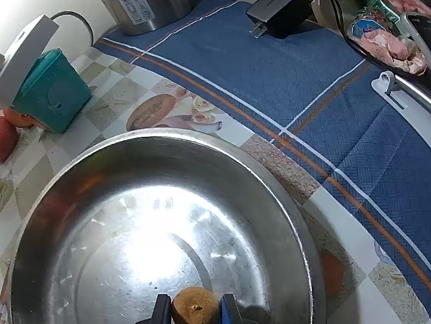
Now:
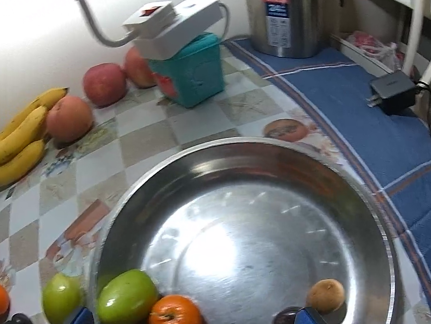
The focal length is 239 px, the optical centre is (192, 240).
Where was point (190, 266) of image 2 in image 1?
[84, 304]
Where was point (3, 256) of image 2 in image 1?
out of view
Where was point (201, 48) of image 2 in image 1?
[41, 73]
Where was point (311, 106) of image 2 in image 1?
[179, 69]
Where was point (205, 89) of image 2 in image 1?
[69, 106]
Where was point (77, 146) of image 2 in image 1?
out of view
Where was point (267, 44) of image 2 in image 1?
[133, 24]
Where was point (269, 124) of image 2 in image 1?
[133, 112]
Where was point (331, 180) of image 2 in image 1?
[192, 153]
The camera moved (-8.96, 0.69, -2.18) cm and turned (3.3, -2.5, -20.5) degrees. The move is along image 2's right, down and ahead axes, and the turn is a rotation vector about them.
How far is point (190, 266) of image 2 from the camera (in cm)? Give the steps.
Same point in image 1: (84, 304)
Lens distortion: too large to triangulate
Depth by eye ≈ 19.5 cm
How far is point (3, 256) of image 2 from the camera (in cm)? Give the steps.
Same point in image 1: out of view, so can't triangulate
Depth by eye ≈ 25.7 cm
